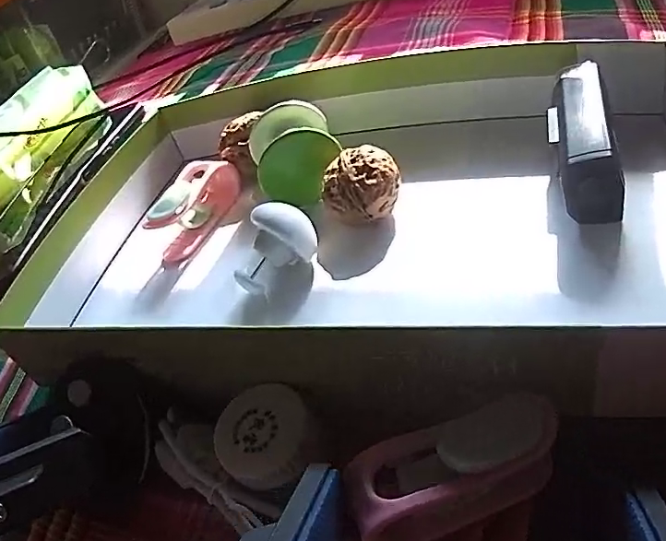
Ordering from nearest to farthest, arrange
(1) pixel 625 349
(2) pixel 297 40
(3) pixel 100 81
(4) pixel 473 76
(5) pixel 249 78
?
(1) pixel 625 349 < (4) pixel 473 76 < (5) pixel 249 78 < (2) pixel 297 40 < (3) pixel 100 81

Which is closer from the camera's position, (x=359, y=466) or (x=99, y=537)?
(x=359, y=466)

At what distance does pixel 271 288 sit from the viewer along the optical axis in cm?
19.9

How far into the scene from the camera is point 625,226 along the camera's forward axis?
16.5 cm

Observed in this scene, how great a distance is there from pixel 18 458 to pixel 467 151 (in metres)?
0.192

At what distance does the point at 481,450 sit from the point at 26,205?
0.364 m

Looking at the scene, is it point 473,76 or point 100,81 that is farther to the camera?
point 100,81

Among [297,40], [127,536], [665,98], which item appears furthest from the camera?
[297,40]

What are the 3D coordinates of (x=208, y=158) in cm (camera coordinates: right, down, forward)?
(-6.8, -5.9, 29.2)

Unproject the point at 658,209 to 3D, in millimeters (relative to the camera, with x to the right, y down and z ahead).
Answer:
(106, -23, 165)

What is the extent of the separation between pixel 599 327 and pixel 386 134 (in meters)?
0.166

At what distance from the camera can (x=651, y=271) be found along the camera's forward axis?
0.487 ft

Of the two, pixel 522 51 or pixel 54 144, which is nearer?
pixel 522 51

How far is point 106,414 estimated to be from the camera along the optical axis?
159 millimetres

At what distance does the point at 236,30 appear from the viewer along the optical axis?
0.484 metres

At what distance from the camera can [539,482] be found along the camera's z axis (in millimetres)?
107

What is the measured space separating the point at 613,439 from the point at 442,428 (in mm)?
45

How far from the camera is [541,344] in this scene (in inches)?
4.26

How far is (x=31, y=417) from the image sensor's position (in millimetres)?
174

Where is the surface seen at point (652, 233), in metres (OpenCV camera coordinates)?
(0.100, -0.014, 0.159)

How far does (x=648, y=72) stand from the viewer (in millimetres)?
193

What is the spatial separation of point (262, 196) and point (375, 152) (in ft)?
0.216

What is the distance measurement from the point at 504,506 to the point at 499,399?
0.079ft
